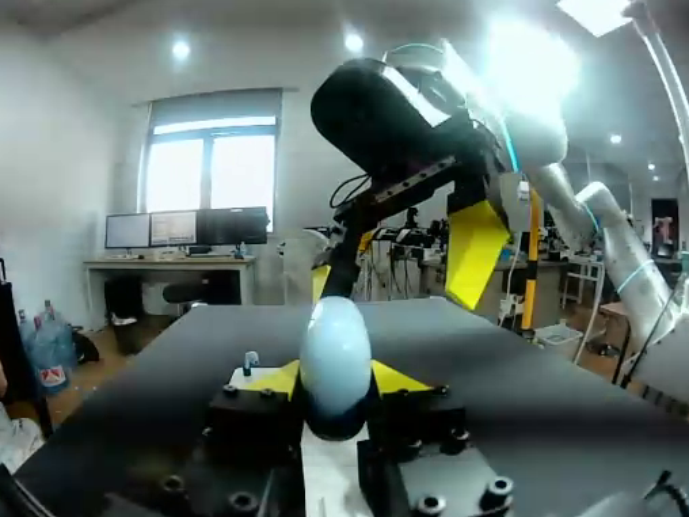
Operator: the depth at the case at column 335, row 356? Round it.
Robot: 4 inches.
Operator: Estimate how far from the lens the spot at pixel column 115, row 197 is. Round it.
Robot: 90 inches.
Operator: How far back from the lens is the spot at pixel column 187, row 246? Round it.
Robot: 88 inches.
Operator: Compute the depth of the spot at pixel column 506, row 289 in camera coordinates. Round it.
Robot: 64 inches.
Operator: Camera-to-spot at pixel column 164, row 278 range? Round it.
Robot: 90 inches.
Operator: What's the range from the camera to the spot at pixel column 498, row 337? Round it.
Robot: 18 inches.
Operator: What's the straight distance from the spot at pixel column 498, row 337 over to the case at column 335, row 356? Round it.
Robot: 19 inches.
